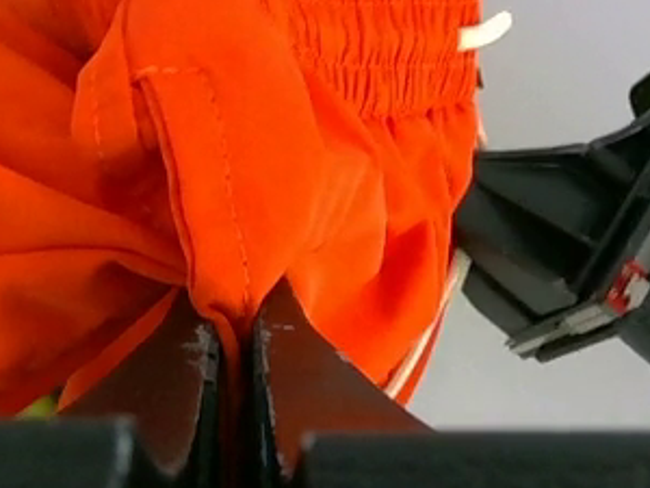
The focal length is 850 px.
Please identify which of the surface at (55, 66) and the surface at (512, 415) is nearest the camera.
surface at (55, 66)
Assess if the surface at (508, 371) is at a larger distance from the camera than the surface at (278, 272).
yep
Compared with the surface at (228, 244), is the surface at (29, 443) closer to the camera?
yep
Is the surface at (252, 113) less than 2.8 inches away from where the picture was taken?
nope
